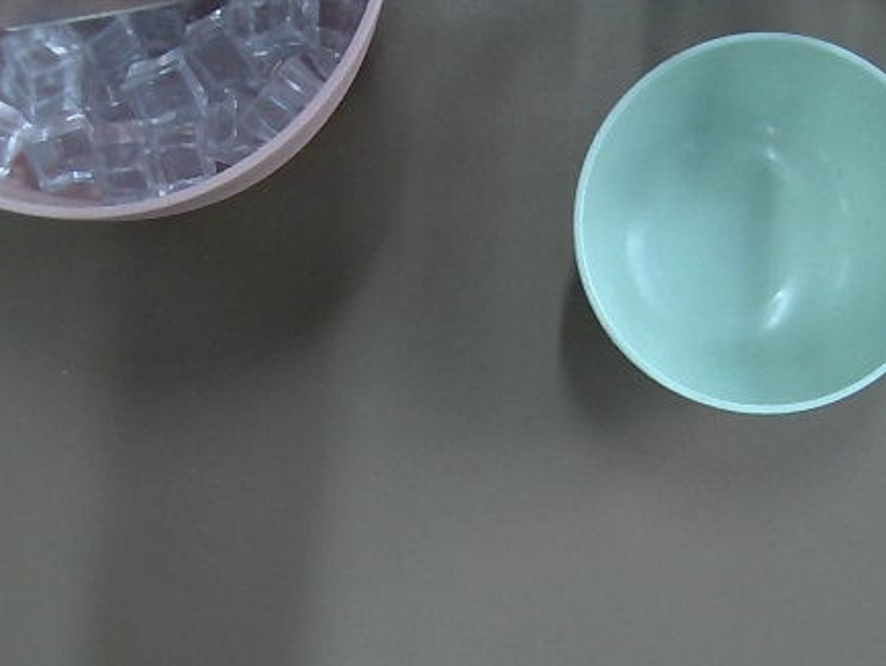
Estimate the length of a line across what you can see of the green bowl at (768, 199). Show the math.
True size: about 13.6 cm
Edge pixels: (766, 35), (766, 411)
Size in the image = 411 - 35 = 376 px
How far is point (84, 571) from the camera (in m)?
0.393
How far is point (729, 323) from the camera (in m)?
0.387
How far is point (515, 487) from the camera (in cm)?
39.4
